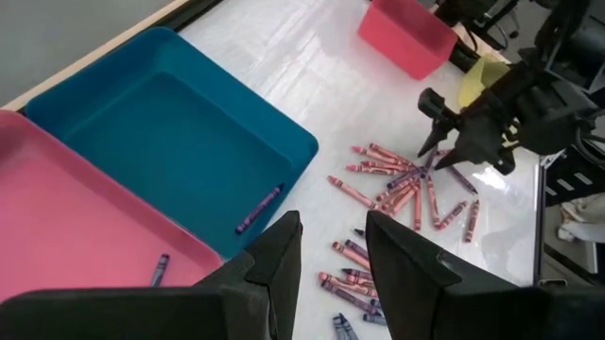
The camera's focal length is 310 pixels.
Point <19, 289> lies at roughly 274 mm from the camera.
Point <174, 134> lies at roughly 400 mm from the camera.
Point <579, 63> lies at roughly 367 mm from the camera.
Point <76, 215> lies at roughly 317 mm from the camera.
Point <300, 184> lies at roughly 446 mm from the camera.
Point <546, 117> lies at roughly 365 mm from the camera.
Relative to the camera, point <121, 46> sits at a depth of 348 mm.
Between point <76, 215> and point <546, 117>, the distance is 545 mm.
